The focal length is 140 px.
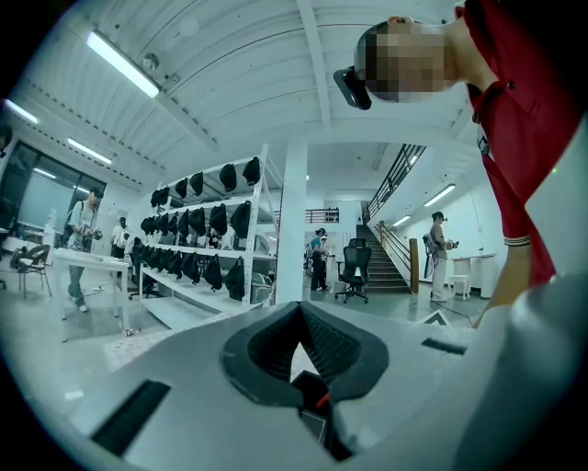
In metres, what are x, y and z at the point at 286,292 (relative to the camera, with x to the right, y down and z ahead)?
(-0.081, 0.582, 1.320)

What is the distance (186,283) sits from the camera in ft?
4.120

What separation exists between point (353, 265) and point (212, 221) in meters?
2.320

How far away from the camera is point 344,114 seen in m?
1.525

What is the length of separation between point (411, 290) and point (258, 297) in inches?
135.39

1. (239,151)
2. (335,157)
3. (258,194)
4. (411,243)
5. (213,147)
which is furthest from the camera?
(335,157)

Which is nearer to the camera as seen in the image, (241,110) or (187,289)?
(187,289)

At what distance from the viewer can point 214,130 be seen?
70.83 inches

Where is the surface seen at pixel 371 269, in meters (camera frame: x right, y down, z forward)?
(2.133, 0.977, 3.486)

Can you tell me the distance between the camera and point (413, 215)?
13.738ft

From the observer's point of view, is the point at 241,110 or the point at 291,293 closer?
the point at 291,293

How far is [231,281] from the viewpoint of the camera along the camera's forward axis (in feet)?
2.826

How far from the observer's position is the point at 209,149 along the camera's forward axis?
79.36 inches

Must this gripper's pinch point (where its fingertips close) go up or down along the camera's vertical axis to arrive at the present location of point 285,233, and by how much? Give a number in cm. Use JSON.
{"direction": "up", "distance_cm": 6.9}

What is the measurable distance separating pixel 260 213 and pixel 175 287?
1.185 metres

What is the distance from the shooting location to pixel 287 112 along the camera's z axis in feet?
5.199

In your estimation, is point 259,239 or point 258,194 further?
point 259,239

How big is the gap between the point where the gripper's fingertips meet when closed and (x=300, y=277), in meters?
1.324

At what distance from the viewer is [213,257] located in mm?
1005

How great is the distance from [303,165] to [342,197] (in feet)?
12.360

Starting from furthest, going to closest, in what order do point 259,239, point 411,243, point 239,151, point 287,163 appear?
1. point 411,243
2. point 239,151
3. point 287,163
4. point 259,239

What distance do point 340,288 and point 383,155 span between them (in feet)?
13.164

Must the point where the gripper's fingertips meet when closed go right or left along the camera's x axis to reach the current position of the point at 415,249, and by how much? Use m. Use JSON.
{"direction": "right", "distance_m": 2.883}

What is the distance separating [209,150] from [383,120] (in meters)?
2.867

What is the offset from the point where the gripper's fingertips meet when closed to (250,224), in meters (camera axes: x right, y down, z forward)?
(-0.333, -0.126, 0.888)

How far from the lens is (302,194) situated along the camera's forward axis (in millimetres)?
1553

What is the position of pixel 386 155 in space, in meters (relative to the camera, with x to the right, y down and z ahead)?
(2.789, -2.392, 3.430)
